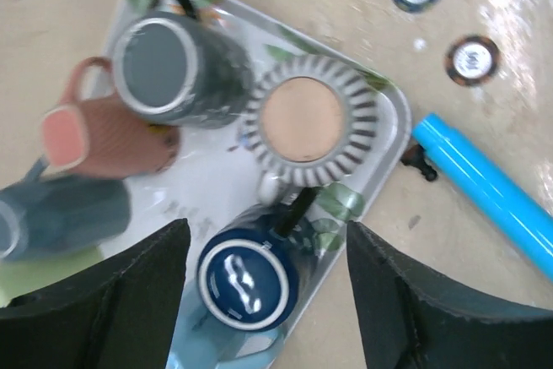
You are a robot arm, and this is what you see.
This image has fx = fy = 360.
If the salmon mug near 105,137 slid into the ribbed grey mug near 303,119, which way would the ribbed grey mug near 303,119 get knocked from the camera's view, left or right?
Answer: right
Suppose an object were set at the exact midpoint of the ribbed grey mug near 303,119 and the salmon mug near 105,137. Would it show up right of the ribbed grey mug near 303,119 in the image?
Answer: no
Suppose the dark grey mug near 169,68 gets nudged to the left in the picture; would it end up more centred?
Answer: no
